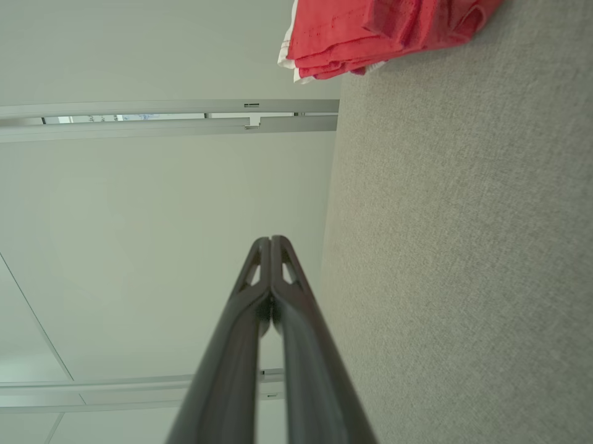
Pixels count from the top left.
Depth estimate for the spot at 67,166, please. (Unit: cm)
69.4 centimeters
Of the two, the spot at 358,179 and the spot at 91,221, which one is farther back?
The spot at 91,221
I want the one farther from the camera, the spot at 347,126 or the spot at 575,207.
The spot at 347,126
